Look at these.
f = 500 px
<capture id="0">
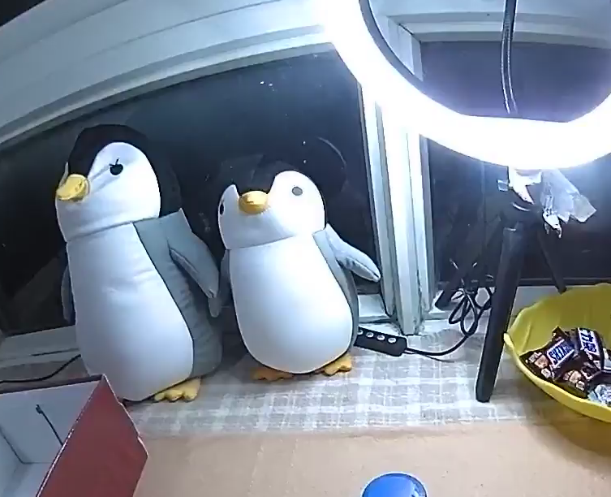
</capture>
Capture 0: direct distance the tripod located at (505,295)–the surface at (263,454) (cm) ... 26.5
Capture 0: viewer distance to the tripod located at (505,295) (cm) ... 42.7
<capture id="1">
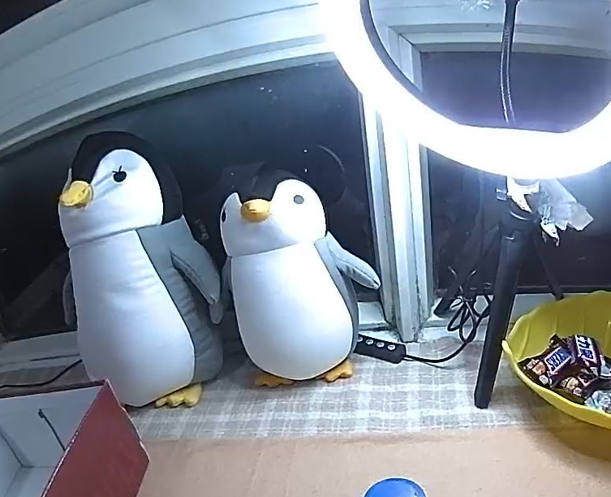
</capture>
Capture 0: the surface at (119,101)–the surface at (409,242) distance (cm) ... 37.7
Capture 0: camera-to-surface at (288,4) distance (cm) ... 43.2
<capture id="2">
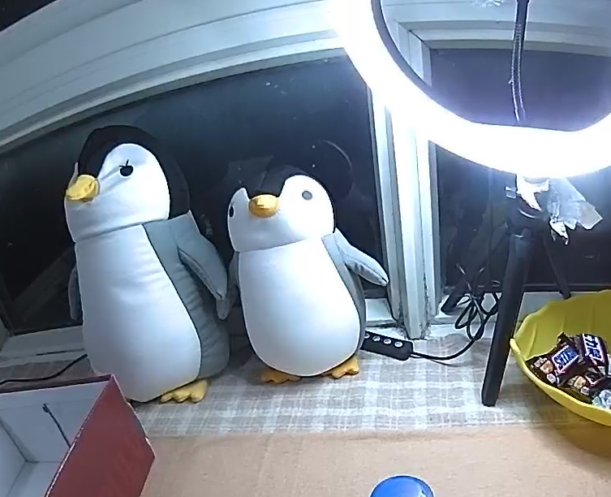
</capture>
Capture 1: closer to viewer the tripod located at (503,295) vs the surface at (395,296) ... tripod located at (503,295)
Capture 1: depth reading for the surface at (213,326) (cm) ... 55.4
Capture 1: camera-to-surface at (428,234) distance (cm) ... 53.7
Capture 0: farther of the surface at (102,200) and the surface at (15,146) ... surface at (15,146)
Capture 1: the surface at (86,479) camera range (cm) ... 35.0
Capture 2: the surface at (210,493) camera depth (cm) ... 40.3
